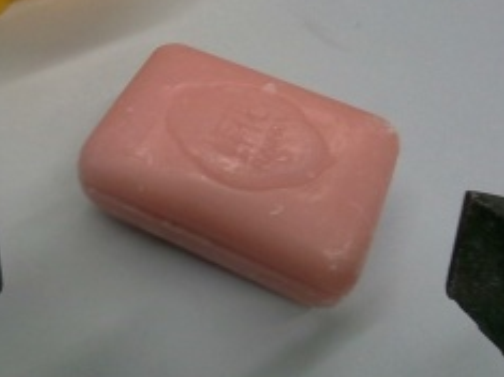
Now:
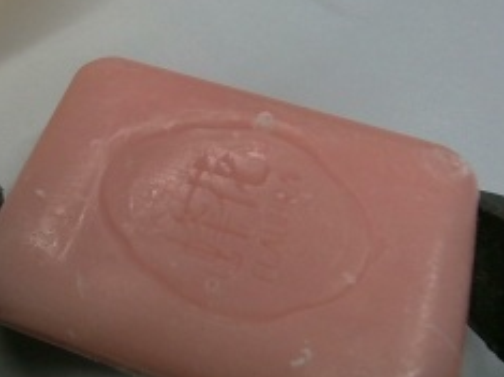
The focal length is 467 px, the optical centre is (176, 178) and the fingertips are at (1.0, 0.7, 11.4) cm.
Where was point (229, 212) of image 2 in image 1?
[243, 132]
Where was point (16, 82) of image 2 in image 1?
[101, 63]
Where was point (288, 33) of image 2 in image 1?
[296, 55]
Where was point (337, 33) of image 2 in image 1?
[330, 59]
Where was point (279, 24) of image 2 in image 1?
[290, 49]
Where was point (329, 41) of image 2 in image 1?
[323, 63]
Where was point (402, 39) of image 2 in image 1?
[375, 68]
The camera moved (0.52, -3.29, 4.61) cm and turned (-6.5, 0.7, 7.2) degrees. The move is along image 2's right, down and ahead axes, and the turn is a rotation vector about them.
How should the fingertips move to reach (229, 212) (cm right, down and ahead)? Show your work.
Match in image 1: (243, 132)
Lens distortion: small
With the camera's turn undone = (243, 132) rotated by (6.5, -0.7, -7.2) degrees = (229, 70)
Parallax in y = 70 − 212 = -142 px
Pixels from centre = 70 − 178 = -108 px
Depth = (focal length × move down − pixels from centre × move ahead) / parallax = (467 × (-3.29) − (-108) × 4.61) / (-142) = (-1536.43 − (-497.88)) / (-142) = -1038.55 / (-142) = 7.3 cm
Right of the camera = (x − centre x) × depth / focal length = (229 − 176) × 7.3 / 467 = 0.8 cm
Down from the camera = (y − centre y) × depth / focal length = (212 − 178) × 7.3 / 467 = 0.5 cm
Offset = (right, down, depth) − fingertips = (0.8, 0.5, 7.3) − (1.0, 0.7, 11.4) = (-0.2, -0.2, -4.1) cm
Between the fingers? maybe
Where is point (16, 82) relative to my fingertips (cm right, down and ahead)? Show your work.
Match in image 1: (101, 63)
Lens distortion: small
With the camera's turn undone = (101, 63) rotated by (6.5, -0.7, -7.2) degrees = (75, 16)
Parallax in y = 16 − 82 = -66 px
Pixels from centre = 16 − 178 = -162 px
Depth = (focal length × move down − pixels from centre × move ahead) / parallax = (467 × (-3.29) − (-162) × 4.61) / (-66) = (-1536.43 − (-746.82)) / (-66) = -789.61 / (-66) = 12.0 cm
Right of the camera = (x − centre x) × depth / focal length = (16 − 176) × 12.0 / 467 = -4.1 cm
Down from the camera = (y − centre y) × depth / focal length = (82 − 178) × 12.0 / 467 = -2.5 cm
Offset = (right, down, depth) − fingertips = (-4.1, -2.5, 12.0) − (1.0, 0.7, 11.4) = (-5.1, -3.2, 0.6) cm
Between the fingers? no
